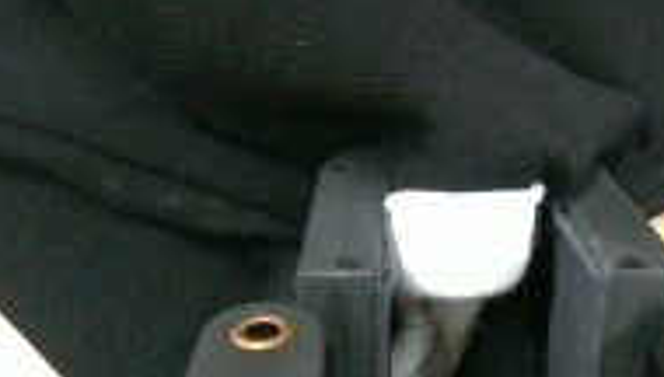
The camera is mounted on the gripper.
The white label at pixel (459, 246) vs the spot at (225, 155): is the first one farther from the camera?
no
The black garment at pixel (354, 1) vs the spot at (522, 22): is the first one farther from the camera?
no
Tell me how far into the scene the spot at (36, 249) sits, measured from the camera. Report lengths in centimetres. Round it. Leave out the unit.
11
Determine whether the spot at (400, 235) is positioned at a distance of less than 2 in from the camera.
no
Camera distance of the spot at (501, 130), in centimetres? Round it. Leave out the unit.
10
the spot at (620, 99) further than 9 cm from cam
yes
